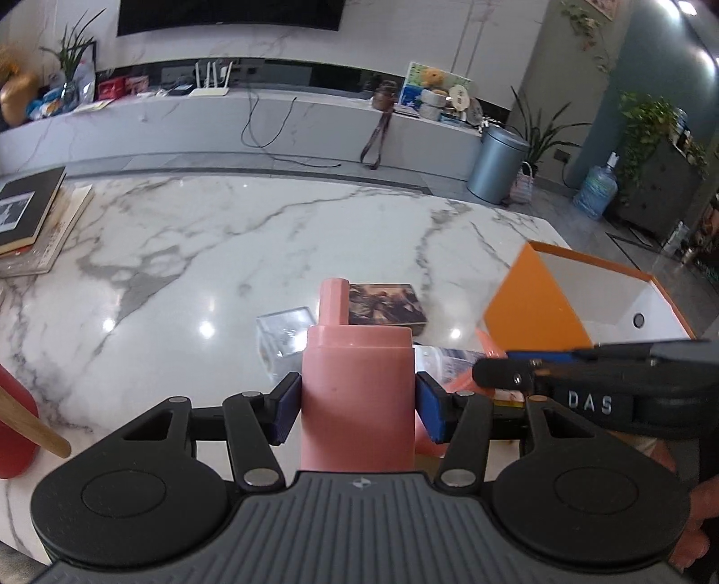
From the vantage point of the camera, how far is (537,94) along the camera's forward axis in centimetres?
169.1

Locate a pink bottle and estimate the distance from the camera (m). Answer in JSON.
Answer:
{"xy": [357, 355], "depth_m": 0.128}

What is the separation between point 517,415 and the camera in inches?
3.49

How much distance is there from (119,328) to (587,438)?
1.179 ft

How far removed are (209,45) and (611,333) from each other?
2.00 m

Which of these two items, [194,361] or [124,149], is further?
[124,149]

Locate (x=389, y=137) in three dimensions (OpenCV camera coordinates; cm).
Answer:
(15.0, -84.9, 160.5)

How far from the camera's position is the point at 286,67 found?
1463mm

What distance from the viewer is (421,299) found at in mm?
390

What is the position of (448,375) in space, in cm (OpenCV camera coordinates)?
(7.1, 6.1, 26.0)

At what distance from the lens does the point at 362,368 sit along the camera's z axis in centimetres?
12.6

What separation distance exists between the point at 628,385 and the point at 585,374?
24 millimetres

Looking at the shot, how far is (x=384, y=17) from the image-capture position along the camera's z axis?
129.2 centimetres

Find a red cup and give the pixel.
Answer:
(13, 454)

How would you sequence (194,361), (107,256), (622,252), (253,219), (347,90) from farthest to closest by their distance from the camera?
(622,252) > (347,90) > (253,219) > (107,256) > (194,361)

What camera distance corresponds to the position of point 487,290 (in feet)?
1.42

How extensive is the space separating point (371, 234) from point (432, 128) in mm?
1443

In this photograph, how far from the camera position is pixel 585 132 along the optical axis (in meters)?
1.91

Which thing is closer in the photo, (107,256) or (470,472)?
(470,472)
